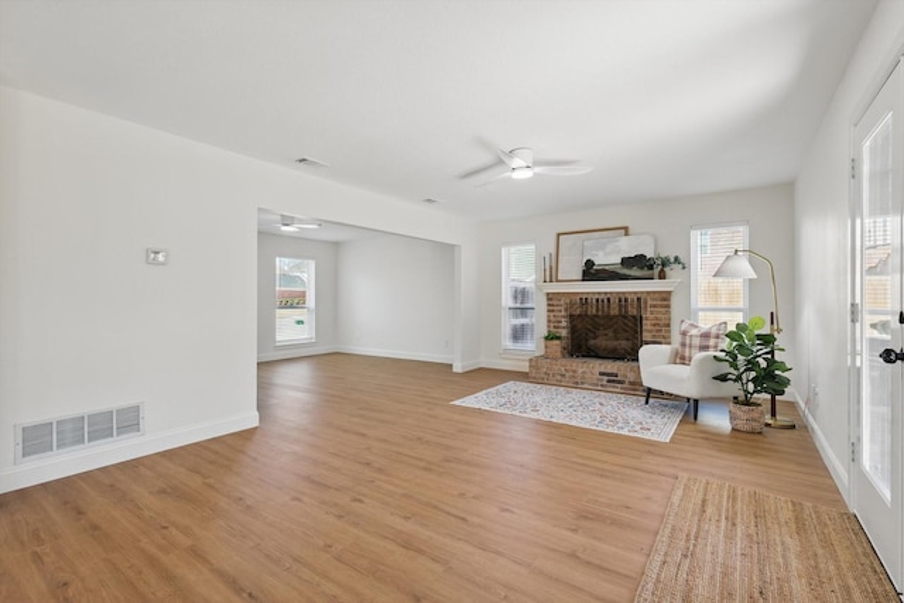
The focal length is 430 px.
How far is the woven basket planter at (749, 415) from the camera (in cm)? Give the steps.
Endpoints: (728, 417), (765, 417)
Real span ≈ 33.0 cm
Span in the image = 765 − 728 = 37 px
Depth = focal length × real span / span in the image = 430 × 33.0 / 37 = 383.5 cm
